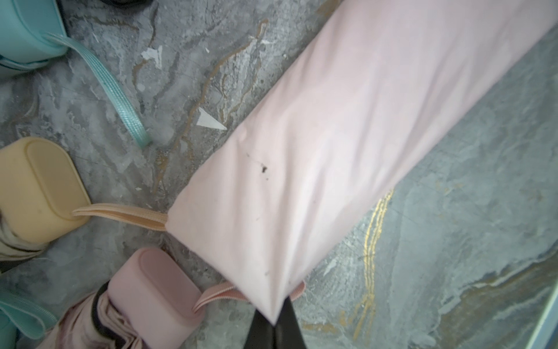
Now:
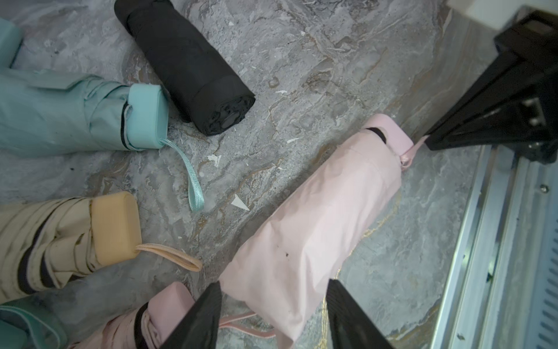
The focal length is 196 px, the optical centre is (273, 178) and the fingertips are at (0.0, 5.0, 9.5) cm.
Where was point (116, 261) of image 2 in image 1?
[56, 235]
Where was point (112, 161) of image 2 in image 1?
[17, 99]
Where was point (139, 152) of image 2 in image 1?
[43, 74]
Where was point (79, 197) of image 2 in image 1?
out of view
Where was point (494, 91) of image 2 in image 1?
out of view
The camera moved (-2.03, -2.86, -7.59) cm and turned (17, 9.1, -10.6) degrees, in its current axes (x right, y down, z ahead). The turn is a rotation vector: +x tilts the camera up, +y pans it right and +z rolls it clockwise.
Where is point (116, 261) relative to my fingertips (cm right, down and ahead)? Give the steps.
Match in image 1: (56, 235)
Lens distortion: small
Without the rotation = (56, 235) rotated by (-17, -9.1, 10.6) degrees = (-84, 267)
Disparity in x = -84 - 116 = -200 px
Pixels from centre = -84 - 273 = -357 px
Depth = (focal length × move right - pixels from centre × move ahead) / disparity = (196 × (-2.03) - (-357) × (-7.59)) / (-200) = (-397.88 - 2709.63) / (-200) = -3107.51 / (-200) = 15.5 cm
Right of the camera ≈ -12.4 cm
Down from the camera ≈ 6.2 cm
Offset = (right, down, depth) - fingertips = (-12.4, 6.2, 15.5) - (0.0, 5.0, 9.5) = (-12.4, 1.2, 6.0) cm
If I closed now, would that point be between the fingertips? no
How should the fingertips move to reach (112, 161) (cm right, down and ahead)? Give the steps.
Match in image 1: (17, 99)
Lens distortion: small
Without the rotation = (17, 99) rotated by (-17, -9.1, 10.6) degrees = (-29, 97)
Disparity in x = -29 - 112 = -141 px
Pixels from centre = -29 - 273 = -302 px
Depth = (focal length × move right - pixels from centre × move ahead) / disparity = (196 × (-2.03) - (-302) × (-7.59)) / (-141) = (-397.88 - 2292.18) / (-141) = -2690.06 / (-141) = 19.1 cm
Right of the camera = (x - centre x) × depth / focal length = (112 - 273) × 19.1 / 196 = -15.7 cm
Down from the camera = (y - centre y) × depth / focal length = (161 - 178) × 19.1 / 196 = -1.7 cm
Offset = (right, down, depth) - fingertips = (-15.7, -1.7, 19.1) - (0.0, 5.0, 9.5) = (-15.7, -6.7, 9.6) cm
If I closed now, would that point be between the fingertips? no
